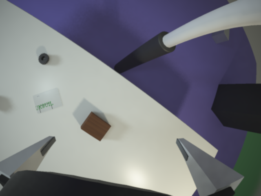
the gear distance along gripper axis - 23.0 cm
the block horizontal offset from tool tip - left by 8.1 cm
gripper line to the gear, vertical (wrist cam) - up by 9.8 cm
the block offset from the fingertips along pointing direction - 22.4 cm
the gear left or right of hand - left
